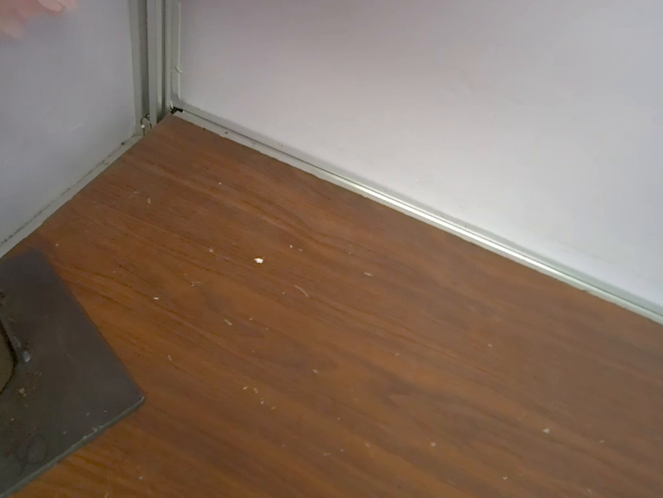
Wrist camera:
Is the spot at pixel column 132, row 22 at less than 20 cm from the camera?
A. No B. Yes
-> A.
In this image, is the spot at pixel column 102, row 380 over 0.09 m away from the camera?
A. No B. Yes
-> B.
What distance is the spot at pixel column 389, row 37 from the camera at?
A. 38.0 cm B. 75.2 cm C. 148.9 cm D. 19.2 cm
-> A.
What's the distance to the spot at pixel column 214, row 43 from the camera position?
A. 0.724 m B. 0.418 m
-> B.
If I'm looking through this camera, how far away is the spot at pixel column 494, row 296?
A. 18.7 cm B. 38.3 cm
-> B.
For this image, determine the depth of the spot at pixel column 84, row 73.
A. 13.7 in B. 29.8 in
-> A.
